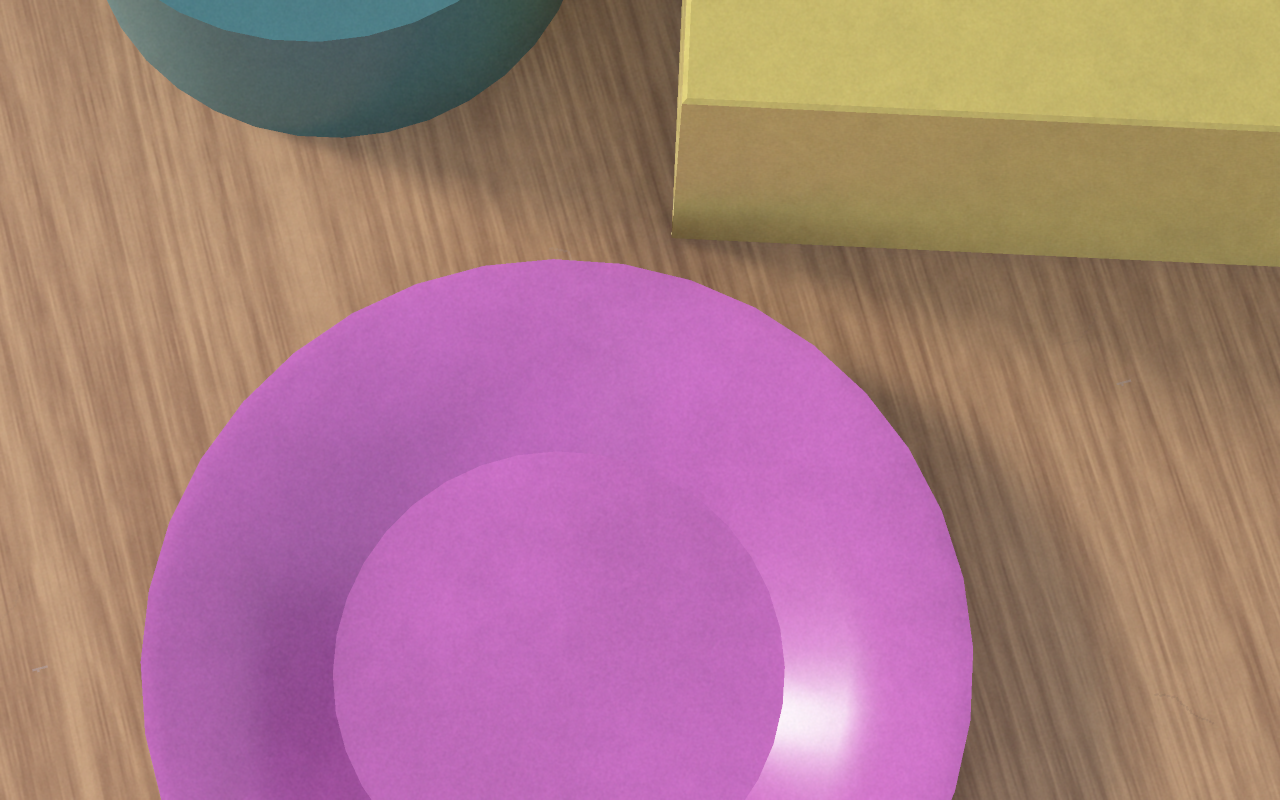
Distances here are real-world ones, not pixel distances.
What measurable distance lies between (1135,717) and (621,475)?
4.06 inches

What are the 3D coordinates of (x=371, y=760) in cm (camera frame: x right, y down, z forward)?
(-4.8, 6.4, 51.8)

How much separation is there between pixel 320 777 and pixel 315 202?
0.362ft

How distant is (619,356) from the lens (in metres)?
0.529

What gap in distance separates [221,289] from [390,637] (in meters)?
0.075

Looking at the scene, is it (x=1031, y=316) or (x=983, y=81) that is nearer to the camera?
(x=983, y=81)

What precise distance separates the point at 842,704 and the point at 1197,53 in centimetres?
13.0

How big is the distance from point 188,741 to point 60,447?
6.6 centimetres

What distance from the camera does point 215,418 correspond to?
0.538 metres

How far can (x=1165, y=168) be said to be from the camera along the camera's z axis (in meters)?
0.499

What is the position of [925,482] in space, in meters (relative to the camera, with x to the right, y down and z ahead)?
(0.051, 0.015, 0.517)

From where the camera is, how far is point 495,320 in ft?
1.730

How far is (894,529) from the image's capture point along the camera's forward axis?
0.518 metres

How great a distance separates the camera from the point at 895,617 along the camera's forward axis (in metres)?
0.515

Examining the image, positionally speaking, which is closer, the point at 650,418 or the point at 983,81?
the point at 983,81

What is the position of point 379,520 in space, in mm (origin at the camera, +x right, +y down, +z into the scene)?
(-47, 22, 528)

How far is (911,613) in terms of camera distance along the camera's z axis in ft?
1.687

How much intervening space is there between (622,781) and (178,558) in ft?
0.289

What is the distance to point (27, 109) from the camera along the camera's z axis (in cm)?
55.4

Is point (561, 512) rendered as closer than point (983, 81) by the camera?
No

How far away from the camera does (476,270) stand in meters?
0.526
